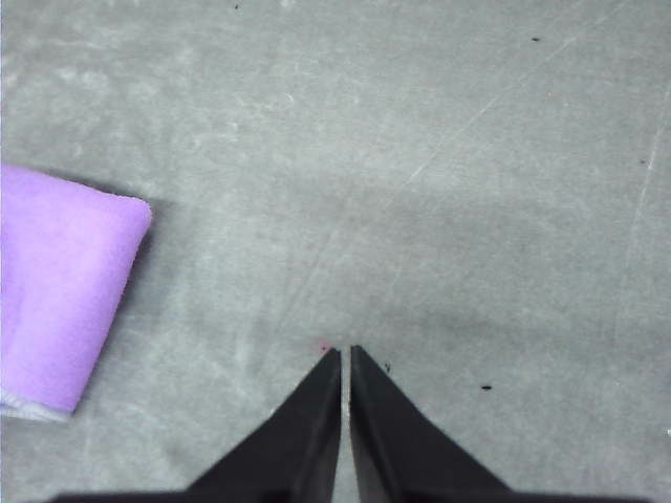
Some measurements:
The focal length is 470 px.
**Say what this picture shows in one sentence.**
A folded purple cloth lies at the left on a worn, scratched grey surface, with the dark fingers of a gripper at the bottom.

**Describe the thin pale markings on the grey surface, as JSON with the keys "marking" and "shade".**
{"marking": "scratches", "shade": "light grey"}

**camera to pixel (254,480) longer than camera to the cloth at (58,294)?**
No

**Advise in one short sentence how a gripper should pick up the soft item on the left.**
Pinch a folded edge gently and lift it slowly so it doesn't unfold.

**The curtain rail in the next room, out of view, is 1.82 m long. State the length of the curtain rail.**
The curtain rail is 1.82 m long.

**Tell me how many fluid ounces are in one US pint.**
16 US fluid ounces

